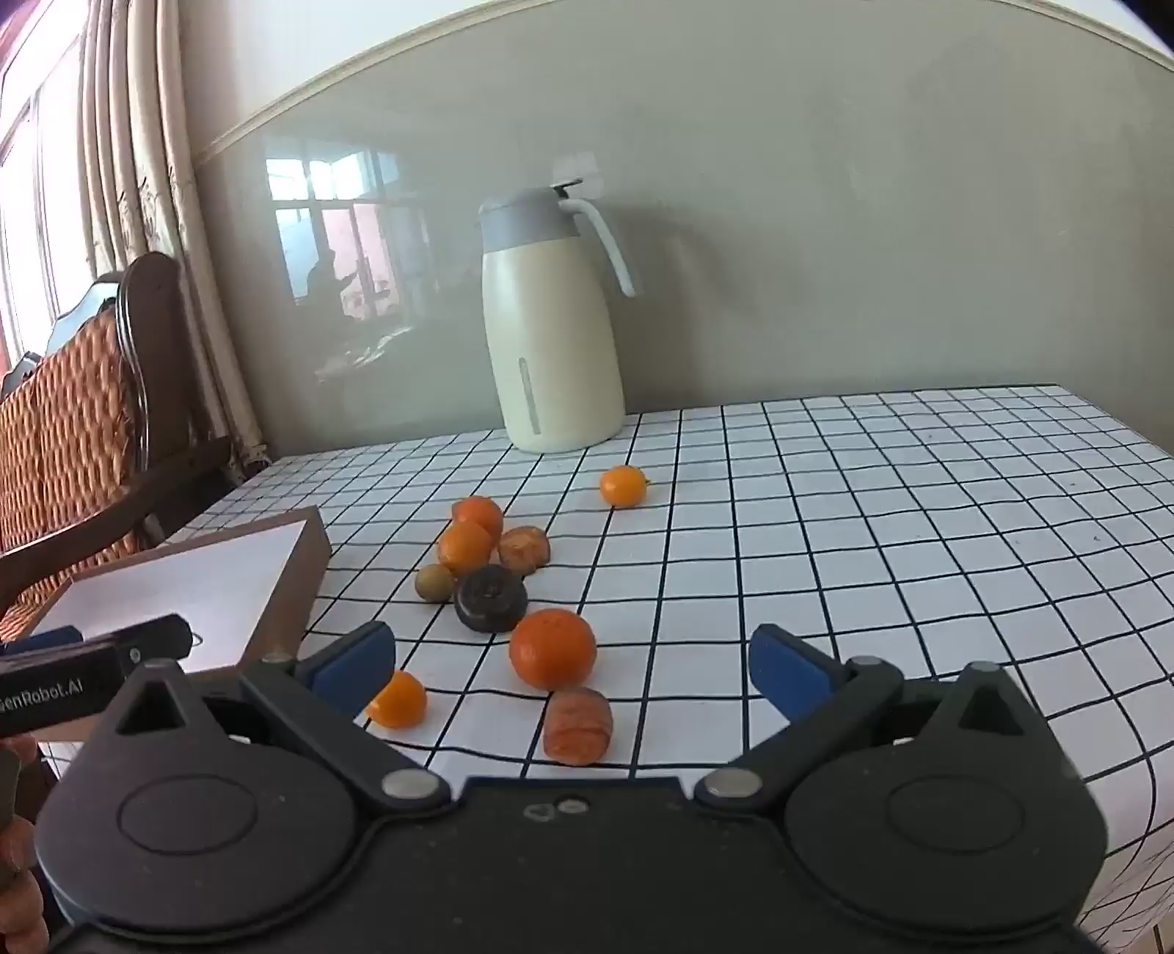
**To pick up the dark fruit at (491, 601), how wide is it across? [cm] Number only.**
4.3

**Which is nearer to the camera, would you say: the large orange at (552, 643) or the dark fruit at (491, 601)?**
large orange

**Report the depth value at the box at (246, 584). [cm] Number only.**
41.0

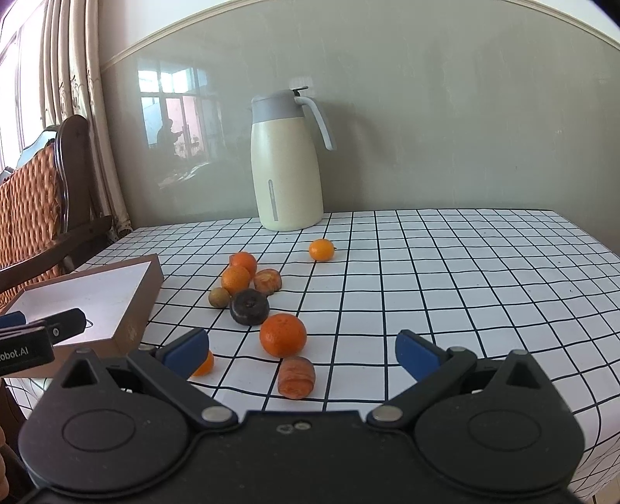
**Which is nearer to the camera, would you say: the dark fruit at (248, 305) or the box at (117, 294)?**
dark fruit

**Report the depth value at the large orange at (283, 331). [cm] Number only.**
24.4

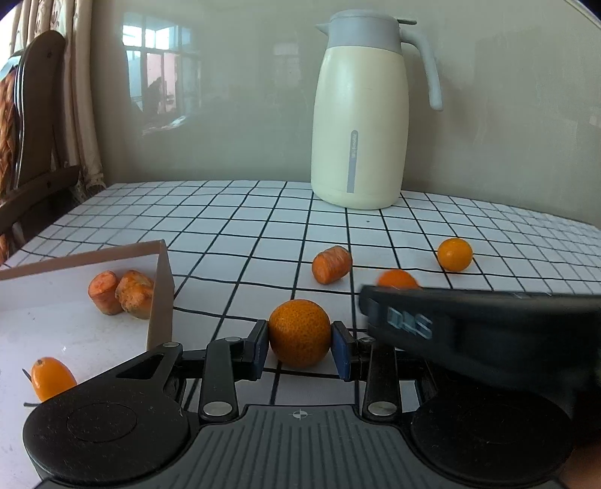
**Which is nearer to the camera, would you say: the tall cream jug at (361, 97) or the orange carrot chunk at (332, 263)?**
orange carrot chunk

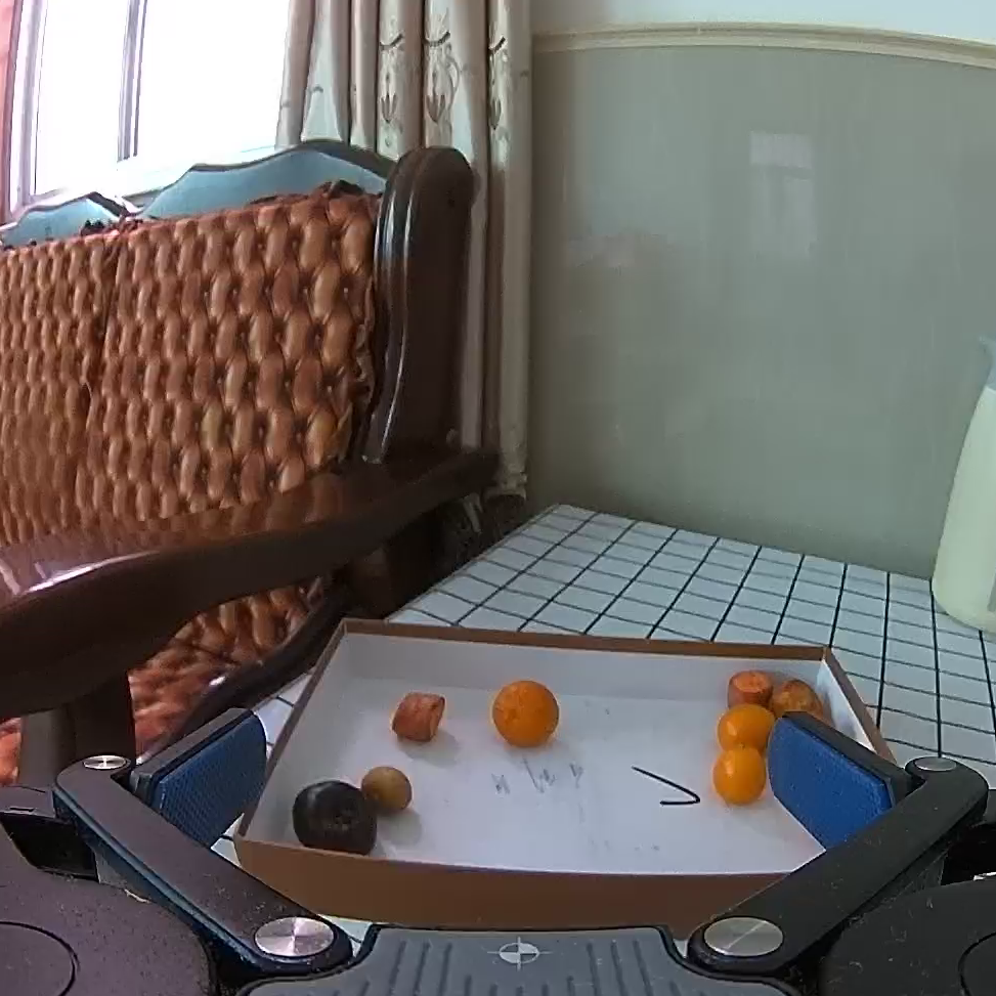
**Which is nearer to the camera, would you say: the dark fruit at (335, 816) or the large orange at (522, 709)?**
dark fruit

